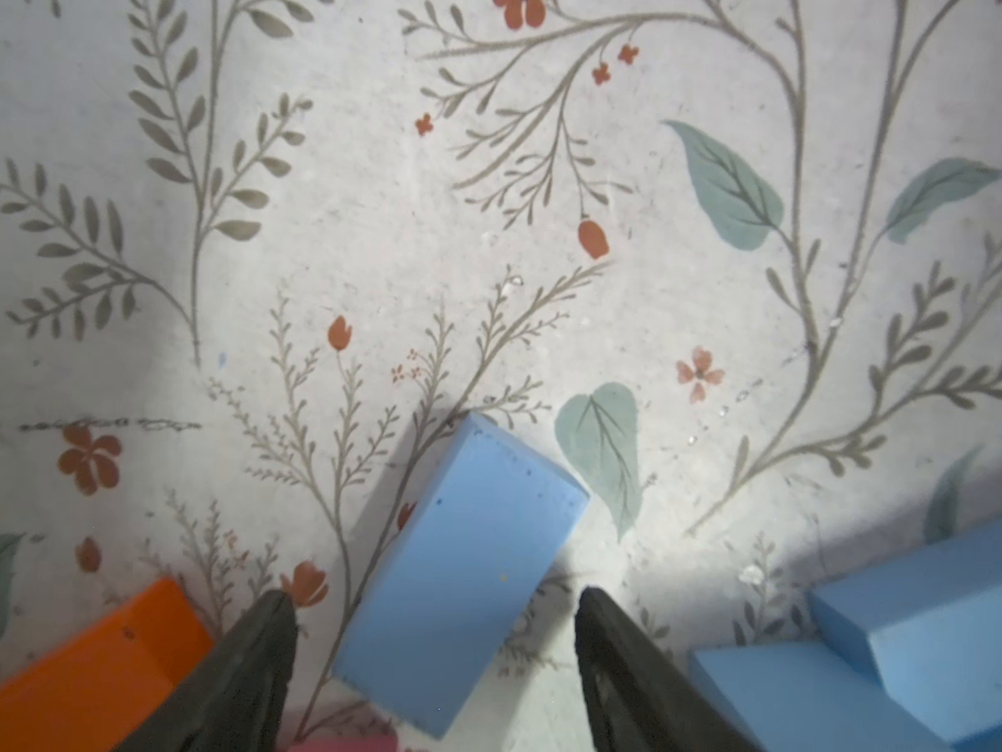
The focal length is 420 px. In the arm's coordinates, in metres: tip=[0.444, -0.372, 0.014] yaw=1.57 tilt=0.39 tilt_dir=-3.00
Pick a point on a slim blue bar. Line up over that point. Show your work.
Slim blue bar: pixel (500, 507)
Where the gripper would land: (444, 610)
Gap right in the image ~ 0.012 m
Gap up in the image ~ 0.023 m
Image right, in the arm's axes = (cos(yaw), sin(yaw)) = (cos(1.57), sin(1.57)) = (0.001, 1.000)
Image up, in the arm's axes = (-sin(yaw), cos(yaw)) = (-1.000, 0.001)
Move = gap right * image right + gap up * image up = 0.012 * (0.001, 1.000) + 0.023 * (-1.000, 0.001) = (-0.023, 0.012) m
Target = tip + move = (0.444, -0.372) + (-0.023, 0.012) = (0.421, -0.360) m
Distance to move = sqrt((-0.023)**2 + 0.012**2) = 0.026 m
Lined up to begin with (within 0.02 m)? 0.026 >= 0.02, so no
